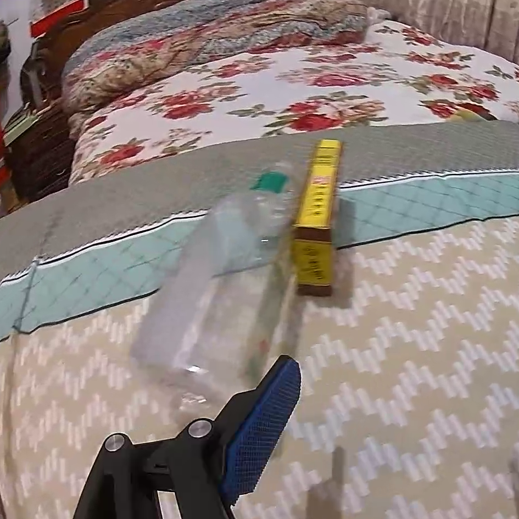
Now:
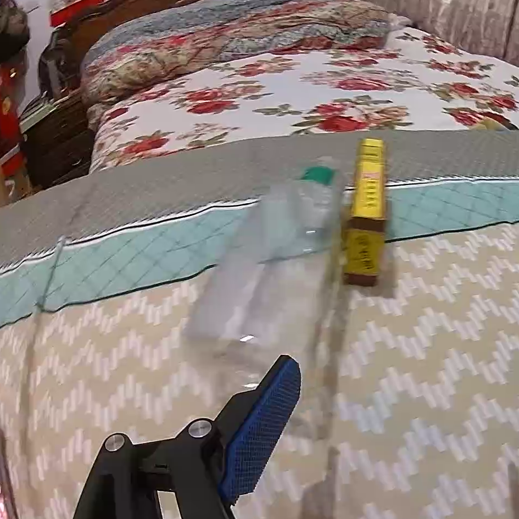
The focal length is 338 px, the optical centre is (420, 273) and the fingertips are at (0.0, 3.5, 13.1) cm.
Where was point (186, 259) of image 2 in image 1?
[147, 275]
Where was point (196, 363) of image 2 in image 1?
[153, 382]
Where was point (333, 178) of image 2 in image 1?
[285, 184]
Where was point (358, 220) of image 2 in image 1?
[303, 230]
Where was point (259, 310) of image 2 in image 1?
[213, 327]
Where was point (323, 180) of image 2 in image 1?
[274, 188]
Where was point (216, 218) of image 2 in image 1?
[177, 231]
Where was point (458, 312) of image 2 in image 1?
[417, 320]
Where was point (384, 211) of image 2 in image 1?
[331, 218]
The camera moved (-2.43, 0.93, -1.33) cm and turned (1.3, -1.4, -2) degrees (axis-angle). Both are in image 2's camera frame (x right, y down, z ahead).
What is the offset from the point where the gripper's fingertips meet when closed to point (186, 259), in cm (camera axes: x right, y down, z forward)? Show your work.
Same point in image 1: (147, 275)
Lens distortion: too large to triangulate
Depth by eye ~ 21.5 cm
Right of the camera ~ -18.1 cm
Down from the camera ~ -1.0 cm
From the fingertips = (right, down, depth) - fingertips = (-18.1, -1.0, 21.5) - (0.0, 3.5, 13.1) = (-18.1, -4.5, 8.4) cm
If I closed now, would that point be between the fingertips? no
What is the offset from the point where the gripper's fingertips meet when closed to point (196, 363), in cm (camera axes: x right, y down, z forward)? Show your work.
Same point in image 1: (153, 382)
Lens distortion: too large to triangulate
Depth by eye ~ 16.2 cm
Right of the camera ~ -13.2 cm
Down from the camera ~ 5.3 cm
From the fingertips = (right, down, depth) - fingertips = (-13.2, 5.3, 16.2) - (0.0, 3.5, 13.1) = (-13.2, 1.8, 3.1) cm
If I closed now, would that point be between the fingertips? no
